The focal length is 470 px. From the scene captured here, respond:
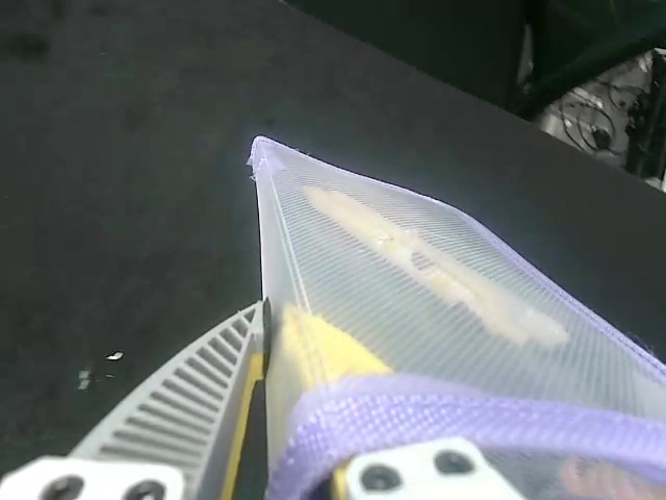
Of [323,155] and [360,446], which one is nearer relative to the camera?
[360,446]

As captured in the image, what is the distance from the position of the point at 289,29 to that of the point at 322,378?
0.283 metres

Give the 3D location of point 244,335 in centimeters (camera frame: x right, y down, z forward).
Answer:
(-2.0, 2.3, 11.9)

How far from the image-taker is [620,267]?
1.007ft

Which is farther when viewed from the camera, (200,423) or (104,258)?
(104,258)

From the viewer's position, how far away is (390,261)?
0.736ft

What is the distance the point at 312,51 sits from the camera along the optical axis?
1.053ft

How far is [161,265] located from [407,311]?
0.491ft

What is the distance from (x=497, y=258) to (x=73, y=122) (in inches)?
10.34

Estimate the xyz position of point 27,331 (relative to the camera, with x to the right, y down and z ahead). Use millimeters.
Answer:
(-158, 47, 256)

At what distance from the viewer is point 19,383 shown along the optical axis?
0.249 metres

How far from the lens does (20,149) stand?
28.0 cm

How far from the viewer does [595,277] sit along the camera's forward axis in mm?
303

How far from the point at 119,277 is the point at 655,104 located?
156.0cm

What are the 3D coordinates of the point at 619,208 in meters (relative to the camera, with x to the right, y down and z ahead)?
(0.199, -0.023, 0.318)

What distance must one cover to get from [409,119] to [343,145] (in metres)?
0.049

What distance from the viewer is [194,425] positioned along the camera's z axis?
0.089m

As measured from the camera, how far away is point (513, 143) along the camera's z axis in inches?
12.63

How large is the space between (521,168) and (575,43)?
1.309 ft

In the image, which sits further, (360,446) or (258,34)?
(258,34)

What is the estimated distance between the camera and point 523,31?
0.647m
